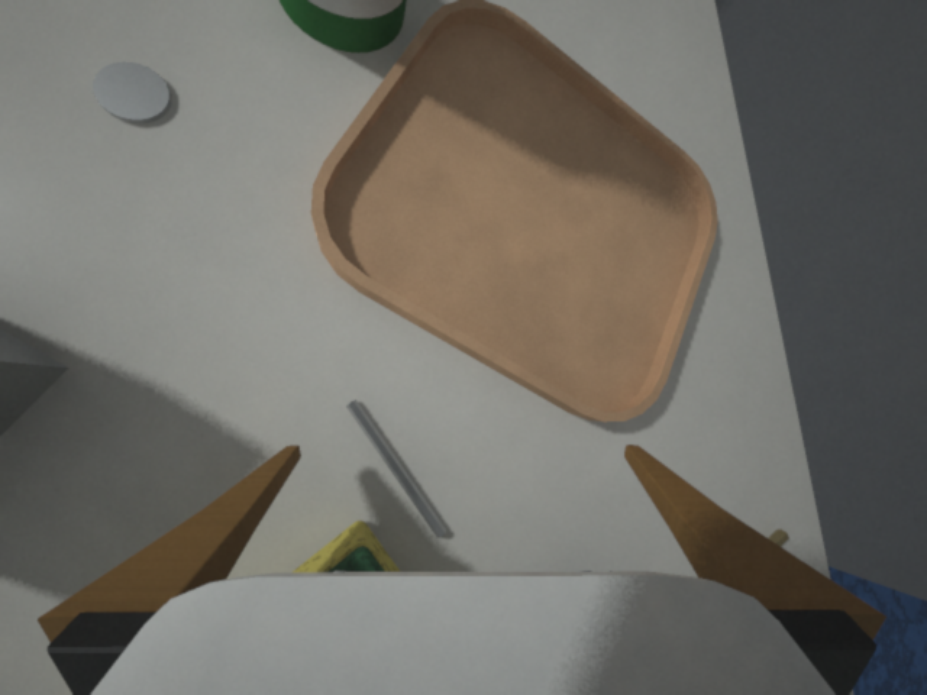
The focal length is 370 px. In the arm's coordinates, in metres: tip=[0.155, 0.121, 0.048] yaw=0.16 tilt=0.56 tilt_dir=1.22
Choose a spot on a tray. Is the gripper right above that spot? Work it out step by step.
Tray: at (520, 213)
Where the gripper would land: (438, 439)
Error right in the picture ≈ 0.036 m
Error up in the picture ≈ 0.098 m
Picture right, in the arm's axes = (cos(yaw), sin(yaw)) = (cos(0.16), sin(0.16)) = (0.987, 0.159)
Picture up, in the arm's axes = (-sin(yaw), cos(yaw)) = (-0.159, 0.987)
Move = error right × picture right + error up × picture up = 0.036 × (0.987, 0.159) + 0.098 × (-0.159, 0.987) = (0.020, 0.102) m
Target = tip + move = (0.155, 0.121) + (0.020, 0.102) = (0.175, 0.223) m
Length of the move = √(0.020² + 0.102²) = 0.104 m
Lined up (within 0.02 m)? 0.104 ≥ 0.02, so no
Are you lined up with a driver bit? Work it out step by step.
Driver bit: at (396, 468)
Where the gripper would land: (438, 439)
Error right in the picture ≈ -0.017 m
Error up in the picture ≈ -0.008 m
Picture right, in the arm's axes = (cos(yaw), sin(yaw)) = (cos(0.16), sin(0.16)) = (0.987, 0.159)
Picture up, in the arm's axes = (-sin(yaw), cos(yaw)) = (-0.159, 0.987)
Move = error right × picture right + error up × picture up = -0.017 × (0.987, 0.159) + (-0.008) × (-0.159, 0.987) = (-0.016, -0.011) m
Target = tip + move = (0.155, 0.121) + (-0.016, -0.011) = (0.139, 0.110) m
Length of the move = √((-0.016)² + (-0.011)²) = 0.019 m
Lined up (within 0.02 m)? 0.019 < 0.02, so yes
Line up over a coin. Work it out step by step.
Coin: at (132, 93)
Where the gripper would land: (438, 439)
Error right in the picture ≈ -0.108 m
Error up in the picture ≈ 0.120 m
Picture right, in the arm's axes = (cos(yaw), sin(yaw)) = (cos(0.16), sin(0.16)) = (0.987, 0.159)
Picture up, in the arm's axes = (-sin(yaw), cos(yaw)) = (-0.159, 0.987)
Move = error right × picture right + error up × picture up = -0.108 × (0.987, 0.159) + 0.120 × (-0.159, 0.987) = (-0.126, 0.101) m
Target = tip + move = (0.155, 0.121) + (-0.126, 0.101) = (0.029, 0.222) m
Length of the move = √((-0.126)² + 0.101²) = 0.161 m
Lined up before the move (within 0.02 m)? 0.161 ≥ 0.02, so no
